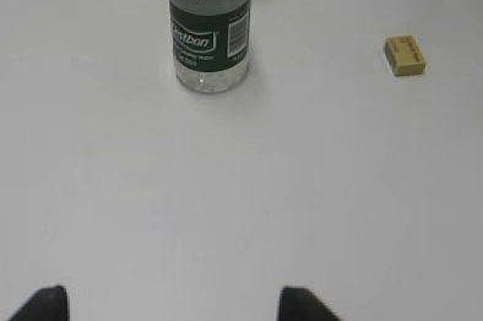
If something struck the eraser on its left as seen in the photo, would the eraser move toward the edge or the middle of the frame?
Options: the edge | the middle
the edge
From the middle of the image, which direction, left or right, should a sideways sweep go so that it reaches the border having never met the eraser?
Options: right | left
left
